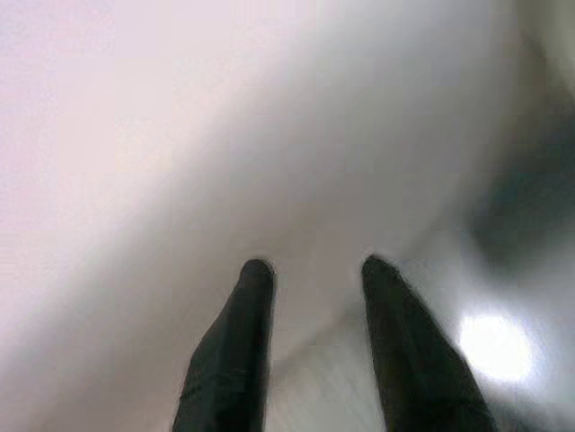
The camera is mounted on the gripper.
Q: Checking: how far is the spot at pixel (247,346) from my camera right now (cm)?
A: 6.9 centimeters.
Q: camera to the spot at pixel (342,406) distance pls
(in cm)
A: 48.0 centimeters.
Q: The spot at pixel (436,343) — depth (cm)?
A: 7.0 centimeters.
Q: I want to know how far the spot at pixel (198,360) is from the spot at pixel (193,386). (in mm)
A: 5 millimeters.
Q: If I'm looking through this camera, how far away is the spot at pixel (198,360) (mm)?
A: 70 millimeters.
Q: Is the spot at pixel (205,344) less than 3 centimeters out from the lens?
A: No.
